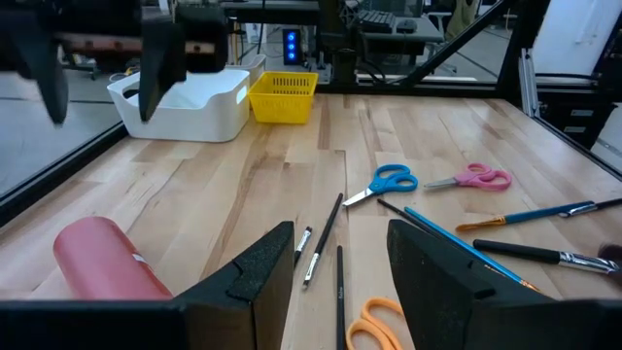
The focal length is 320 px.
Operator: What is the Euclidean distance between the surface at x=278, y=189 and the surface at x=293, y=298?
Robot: Around 6.4in
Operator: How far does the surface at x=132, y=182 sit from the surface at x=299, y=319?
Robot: Around 11.6in
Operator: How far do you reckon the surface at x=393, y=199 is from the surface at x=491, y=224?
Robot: Around 4.2in
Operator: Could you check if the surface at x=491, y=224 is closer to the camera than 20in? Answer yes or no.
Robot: Yes
